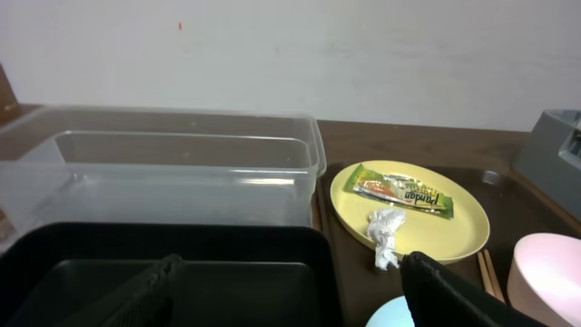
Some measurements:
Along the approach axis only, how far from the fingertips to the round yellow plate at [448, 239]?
19.2 cm
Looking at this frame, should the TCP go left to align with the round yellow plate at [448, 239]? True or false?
false
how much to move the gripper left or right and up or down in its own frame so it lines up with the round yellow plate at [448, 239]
17.8 cm to the right; 15.2 cm down
